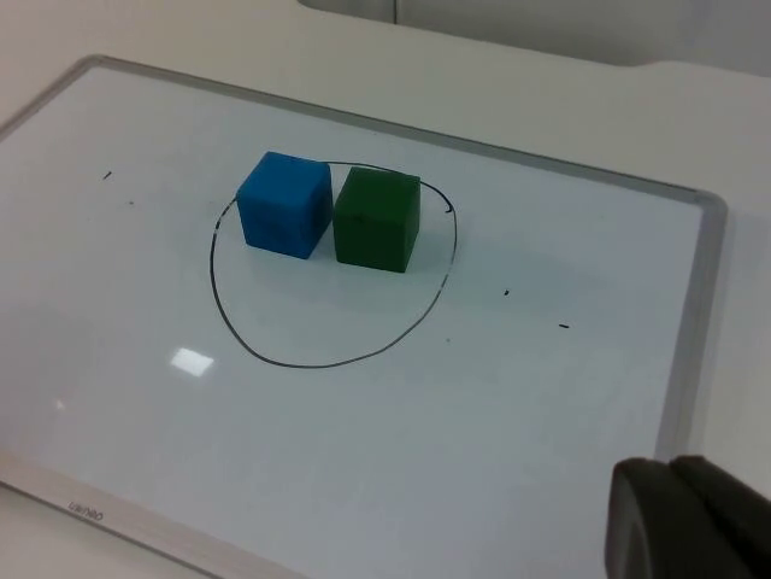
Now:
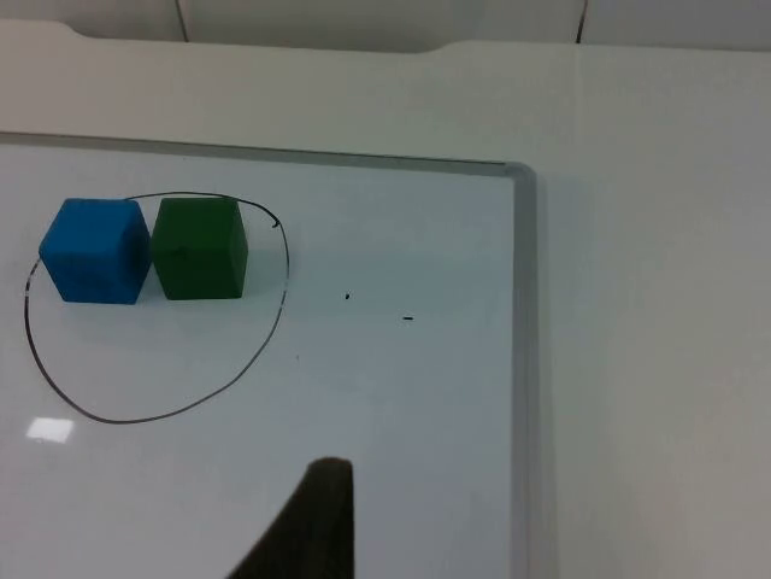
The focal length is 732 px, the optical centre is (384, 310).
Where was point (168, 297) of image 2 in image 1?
[338, 259]
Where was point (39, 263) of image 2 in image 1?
[231, 206]
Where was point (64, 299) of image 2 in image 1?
[247, 243]
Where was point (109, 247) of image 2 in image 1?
[297, 203]
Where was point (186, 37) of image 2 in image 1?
[395, 20]
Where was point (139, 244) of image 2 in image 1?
[322, 205]
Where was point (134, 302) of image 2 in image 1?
[306, 257]
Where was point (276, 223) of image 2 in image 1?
[450, 209]
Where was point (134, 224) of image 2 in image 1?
[323, 186]
